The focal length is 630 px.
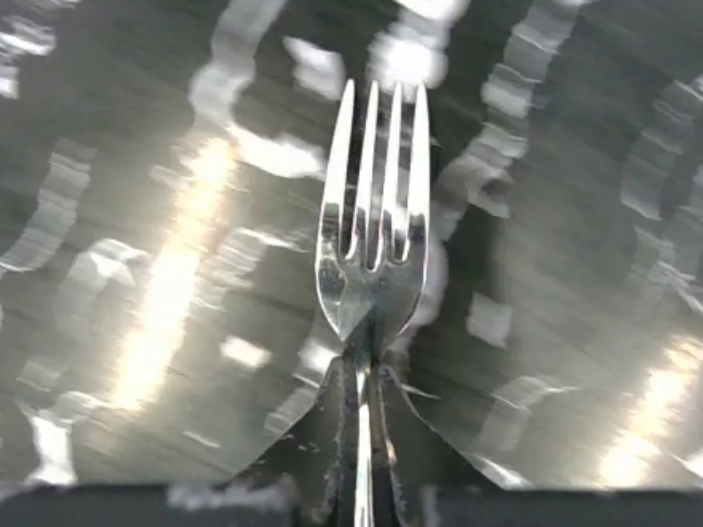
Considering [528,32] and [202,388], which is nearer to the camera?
[528,32]

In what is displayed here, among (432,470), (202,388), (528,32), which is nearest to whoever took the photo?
(432,470)

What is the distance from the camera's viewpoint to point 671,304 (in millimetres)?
142

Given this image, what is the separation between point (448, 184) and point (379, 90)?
0.084ft

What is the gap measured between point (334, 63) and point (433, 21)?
2.3 centimetres

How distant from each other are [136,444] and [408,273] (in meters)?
0.084

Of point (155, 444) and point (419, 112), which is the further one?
point (155, 444)

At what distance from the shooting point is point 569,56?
0.443 feet

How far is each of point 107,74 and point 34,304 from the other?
5.8cm

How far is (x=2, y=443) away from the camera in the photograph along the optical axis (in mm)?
162

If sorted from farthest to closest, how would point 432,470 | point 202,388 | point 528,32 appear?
point 202,388 → point 528,32 → point 432,470

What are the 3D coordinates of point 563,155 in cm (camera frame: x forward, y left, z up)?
(13.8, -4.7, 2.4)

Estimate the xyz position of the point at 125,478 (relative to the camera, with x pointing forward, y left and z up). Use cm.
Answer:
(16.1, 5.9, -5.6)

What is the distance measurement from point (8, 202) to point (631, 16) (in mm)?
146

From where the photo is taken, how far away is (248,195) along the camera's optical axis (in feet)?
0.477

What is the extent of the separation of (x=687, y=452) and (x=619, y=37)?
0.099 m

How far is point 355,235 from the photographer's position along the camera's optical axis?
13.5 cm

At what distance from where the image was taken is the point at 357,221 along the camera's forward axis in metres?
0.135

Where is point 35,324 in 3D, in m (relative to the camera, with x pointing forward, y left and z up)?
(0.155, 0.078, -0.015)

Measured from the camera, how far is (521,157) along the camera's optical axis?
0.139 meters

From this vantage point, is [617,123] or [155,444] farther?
[155,444]

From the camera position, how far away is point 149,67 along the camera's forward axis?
142 millimetres

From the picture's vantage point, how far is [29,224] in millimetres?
151
